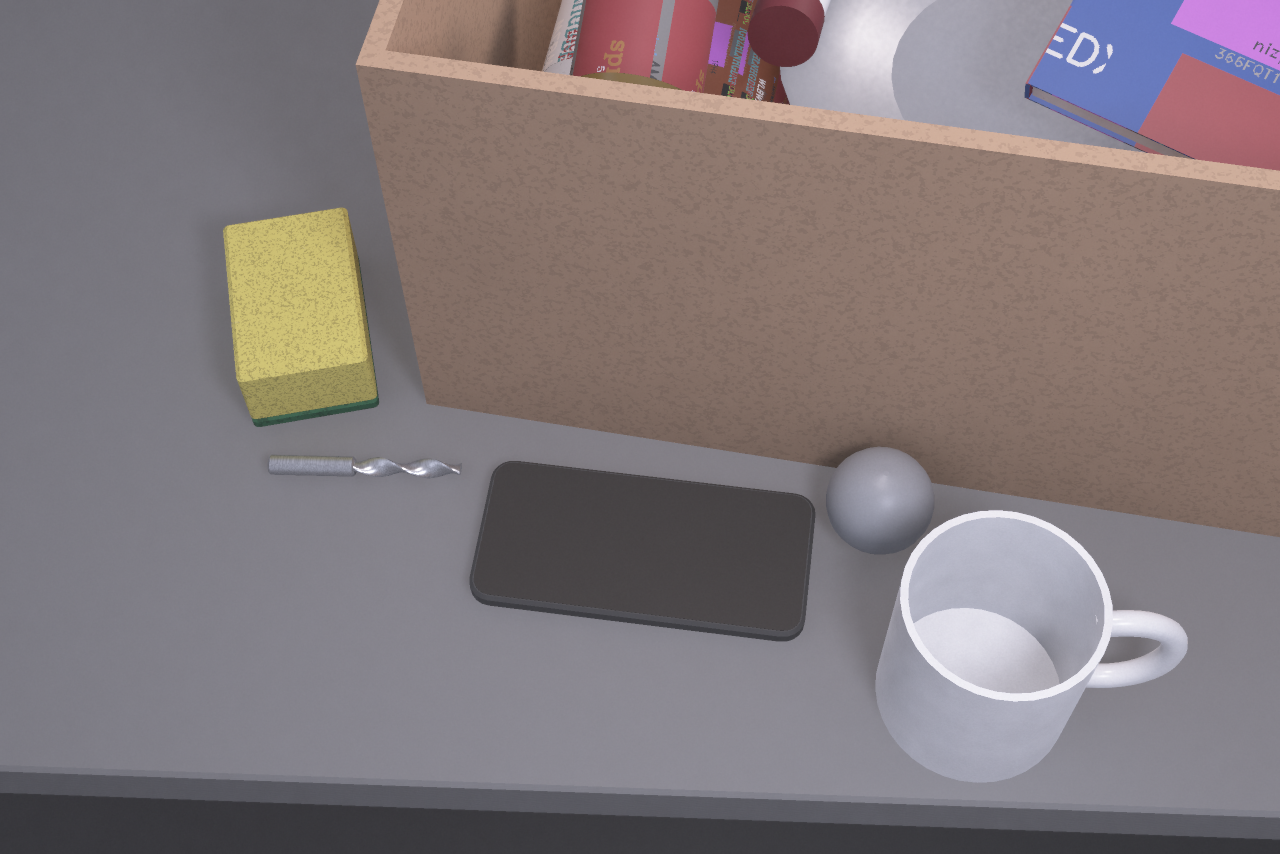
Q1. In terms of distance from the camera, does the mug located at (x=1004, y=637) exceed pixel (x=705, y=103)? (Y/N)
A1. Y.

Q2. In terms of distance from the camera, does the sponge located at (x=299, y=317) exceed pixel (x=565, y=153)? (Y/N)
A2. Y.

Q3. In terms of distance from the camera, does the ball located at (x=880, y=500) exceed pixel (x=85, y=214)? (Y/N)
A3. N.

